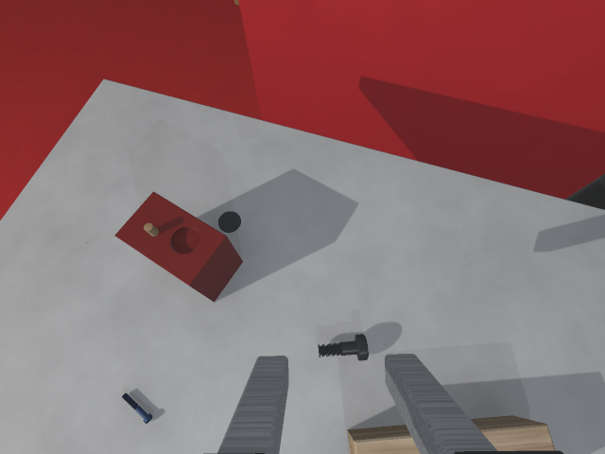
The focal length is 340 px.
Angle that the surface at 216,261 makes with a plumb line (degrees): 0
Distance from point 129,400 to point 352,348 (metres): 0.17
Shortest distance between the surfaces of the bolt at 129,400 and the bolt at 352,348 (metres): 0.13
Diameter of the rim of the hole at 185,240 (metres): 0.02
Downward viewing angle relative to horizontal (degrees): 68
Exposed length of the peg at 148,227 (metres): 0.01
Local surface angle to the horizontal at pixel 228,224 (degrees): 0
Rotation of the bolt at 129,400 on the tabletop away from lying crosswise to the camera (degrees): 36
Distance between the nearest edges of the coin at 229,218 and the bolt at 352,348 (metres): 0.12
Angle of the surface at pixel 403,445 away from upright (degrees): 90
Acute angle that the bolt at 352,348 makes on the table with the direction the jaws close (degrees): 4
